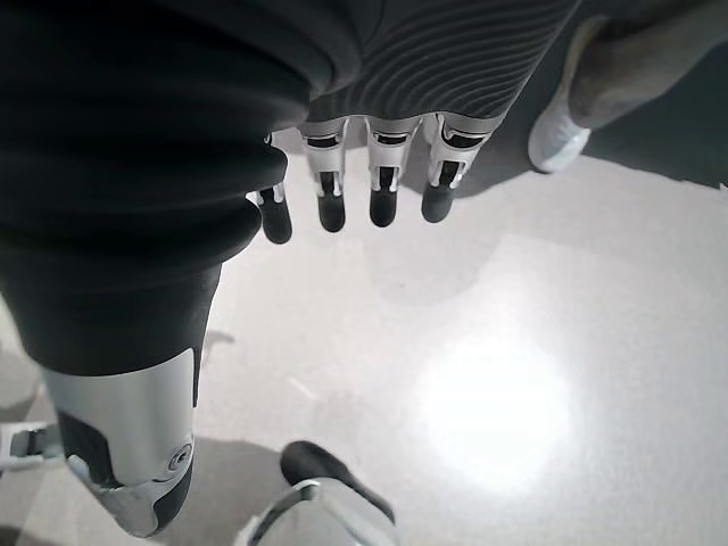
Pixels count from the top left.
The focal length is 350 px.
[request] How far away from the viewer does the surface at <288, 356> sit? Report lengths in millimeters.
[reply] 568
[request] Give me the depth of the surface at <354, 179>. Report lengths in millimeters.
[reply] 652
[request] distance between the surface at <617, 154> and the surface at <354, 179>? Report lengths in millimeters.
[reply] 485
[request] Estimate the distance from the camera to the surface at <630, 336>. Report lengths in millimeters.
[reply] 556
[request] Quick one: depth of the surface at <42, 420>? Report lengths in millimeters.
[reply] 518
